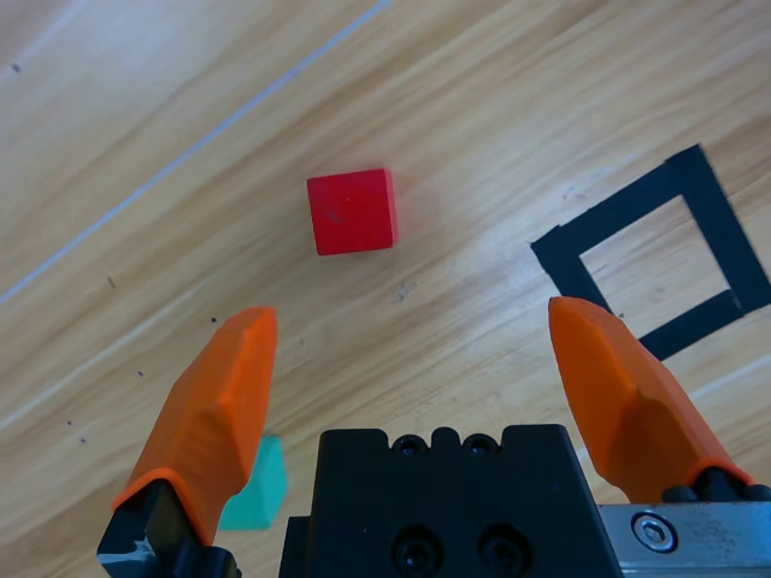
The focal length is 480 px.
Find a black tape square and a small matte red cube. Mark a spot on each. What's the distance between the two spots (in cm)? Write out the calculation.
Black tape square: pixel (687, 175), depth ~ 25.6 cm
Small matte red cube: pixel (352, 204), depth ~ 23.6 cm
Offset across the image ~ 18.2 cm
Depth offset = 25.6 - 23.6 = 2.0 cm
Total distance = sqrt(offset across the image**2 + depth offset**2) = sqrt(18.2**2 + 2.0**2) = 18.3 cm
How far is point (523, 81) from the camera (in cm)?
25.3
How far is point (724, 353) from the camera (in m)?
0.28
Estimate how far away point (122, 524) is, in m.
0.08
